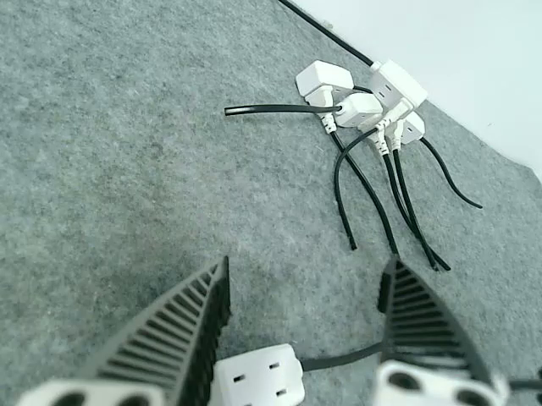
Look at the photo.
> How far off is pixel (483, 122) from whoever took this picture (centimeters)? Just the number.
58.7
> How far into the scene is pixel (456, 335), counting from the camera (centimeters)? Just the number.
8.6
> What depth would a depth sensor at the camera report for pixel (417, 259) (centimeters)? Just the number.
34.2
